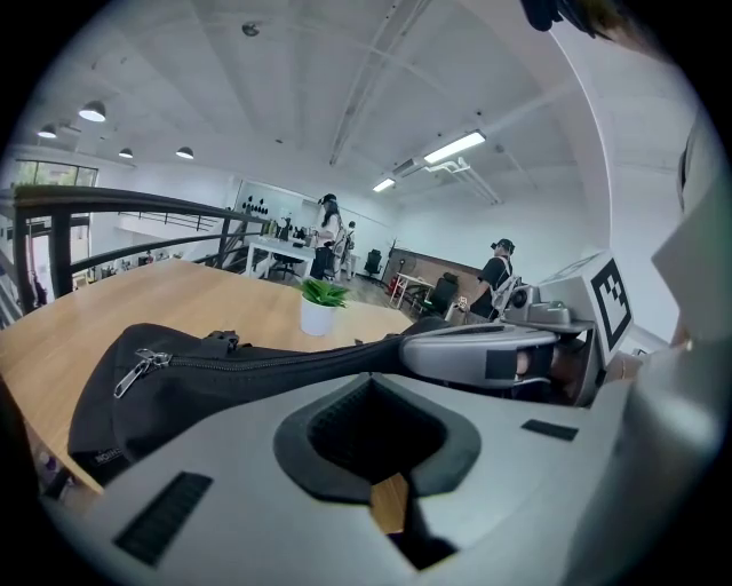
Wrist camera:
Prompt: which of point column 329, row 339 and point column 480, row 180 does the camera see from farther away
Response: Of the two, point column 329, row 339 and point column 480, row 180, the farther is point column 480, row 180.

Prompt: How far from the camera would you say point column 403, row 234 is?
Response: Relative to the camera, point column 403, row 234 sits at a depth of 17.5 feet.

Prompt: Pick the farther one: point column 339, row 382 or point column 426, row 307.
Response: Comparing point column 339, row 382 with point column 426, row 307, the object at greater depth is point column 426, row 307.

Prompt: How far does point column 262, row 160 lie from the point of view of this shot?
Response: The z-distance from the camera to point column 262, row 160 is 13.8 feet.

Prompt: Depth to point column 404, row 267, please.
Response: Looking through the camera, point column 404, row 267 is about 16.7 feet away.

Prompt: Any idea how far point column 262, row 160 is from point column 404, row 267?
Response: distance from point column 262, row 160 to point column 404, row 267 is roughly 18.6 feet

